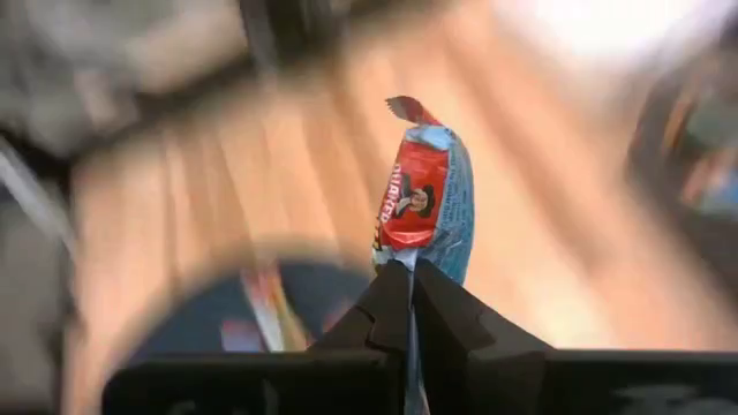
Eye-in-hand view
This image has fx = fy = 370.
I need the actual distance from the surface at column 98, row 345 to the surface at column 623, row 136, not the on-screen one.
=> 54.5 cm
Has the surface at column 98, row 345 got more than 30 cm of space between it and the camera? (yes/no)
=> Yes
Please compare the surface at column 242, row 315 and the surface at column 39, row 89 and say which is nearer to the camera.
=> The surface at column 242, row 315
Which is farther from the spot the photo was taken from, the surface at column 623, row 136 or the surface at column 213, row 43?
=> The surface at column 213, row 43
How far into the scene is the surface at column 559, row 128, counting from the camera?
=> 34.3 cm
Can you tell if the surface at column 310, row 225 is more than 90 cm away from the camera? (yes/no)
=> No
